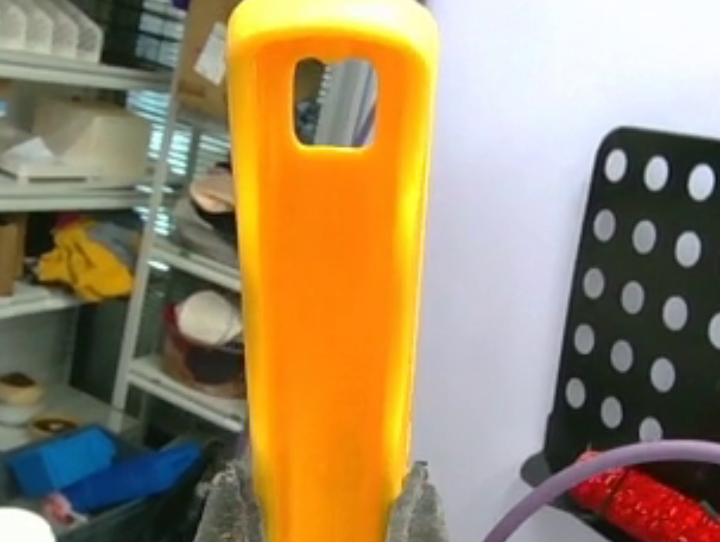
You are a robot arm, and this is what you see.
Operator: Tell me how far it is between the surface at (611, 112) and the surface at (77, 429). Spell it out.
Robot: Two thousand four hundred six millimetres.
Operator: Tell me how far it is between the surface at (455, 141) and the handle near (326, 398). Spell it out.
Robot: Six hundred sixty-nine millimetres.
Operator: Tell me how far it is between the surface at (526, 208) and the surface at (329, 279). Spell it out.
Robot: Six hundred forty millimetres.
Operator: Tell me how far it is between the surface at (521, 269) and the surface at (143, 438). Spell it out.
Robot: Two thousand three hundred twenty-eight millimetres.
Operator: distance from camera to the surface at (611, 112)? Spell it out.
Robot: Six hundred eighty millimetres.
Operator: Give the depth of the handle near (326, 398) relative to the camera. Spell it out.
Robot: One hundred eighteen millimetres.
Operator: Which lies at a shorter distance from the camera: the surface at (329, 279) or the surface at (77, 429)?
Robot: The surface at (329, 279).
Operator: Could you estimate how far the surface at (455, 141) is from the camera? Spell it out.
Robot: Seven hundred seventy-one millimetres.
